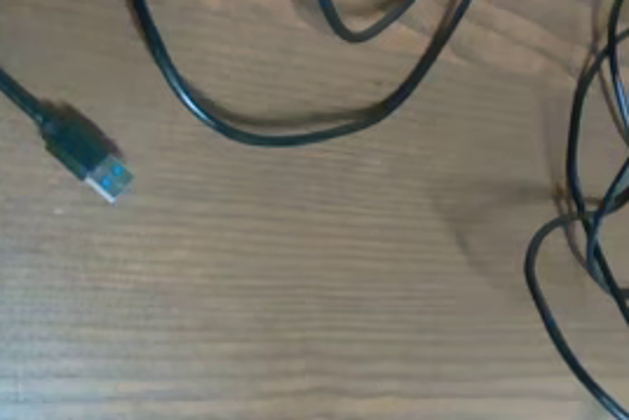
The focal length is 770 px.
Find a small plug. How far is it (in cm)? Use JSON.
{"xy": [83, 148], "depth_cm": 26.3}
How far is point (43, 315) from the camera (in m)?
0.267
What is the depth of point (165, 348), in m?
0.293
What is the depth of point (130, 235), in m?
0.284
